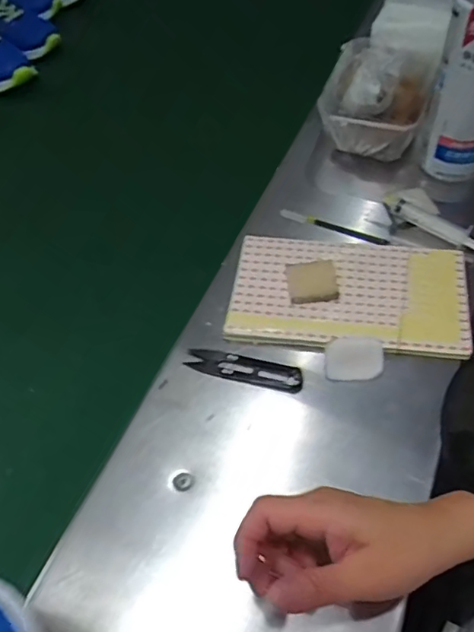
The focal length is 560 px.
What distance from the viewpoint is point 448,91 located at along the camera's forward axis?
0.544 metres

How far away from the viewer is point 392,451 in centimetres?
42.4

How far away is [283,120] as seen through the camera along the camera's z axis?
1179mm

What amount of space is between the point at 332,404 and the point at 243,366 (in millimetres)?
82

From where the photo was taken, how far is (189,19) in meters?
1.135

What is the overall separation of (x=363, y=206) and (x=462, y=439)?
0.276 metres

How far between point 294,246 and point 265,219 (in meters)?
0.075

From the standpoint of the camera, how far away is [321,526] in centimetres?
31.1

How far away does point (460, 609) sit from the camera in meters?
0.359

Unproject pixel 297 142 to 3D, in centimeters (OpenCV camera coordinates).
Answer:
(7.3, -20.7, 68.1)

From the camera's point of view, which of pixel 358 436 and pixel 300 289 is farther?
pixel 300 289

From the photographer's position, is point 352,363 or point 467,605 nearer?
point 467,605

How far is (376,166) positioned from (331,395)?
31.7 centimetres

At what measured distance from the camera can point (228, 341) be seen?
0.494m

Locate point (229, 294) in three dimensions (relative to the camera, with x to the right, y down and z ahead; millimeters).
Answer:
(-7, -19, 530)

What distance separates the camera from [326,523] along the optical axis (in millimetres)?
311

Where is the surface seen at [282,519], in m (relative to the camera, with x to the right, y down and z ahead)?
(0.026, 0.117, 0.315)

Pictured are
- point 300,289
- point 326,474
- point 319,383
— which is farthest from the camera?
point 300,289

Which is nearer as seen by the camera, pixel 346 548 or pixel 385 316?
pixel 346 548

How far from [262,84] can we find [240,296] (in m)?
0.774

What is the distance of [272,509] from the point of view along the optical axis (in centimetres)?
31.9

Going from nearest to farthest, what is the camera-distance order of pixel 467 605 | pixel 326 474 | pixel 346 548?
pixel 346 548 → pixel 467 605 → pixel 326 474

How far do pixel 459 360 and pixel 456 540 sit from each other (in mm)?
188
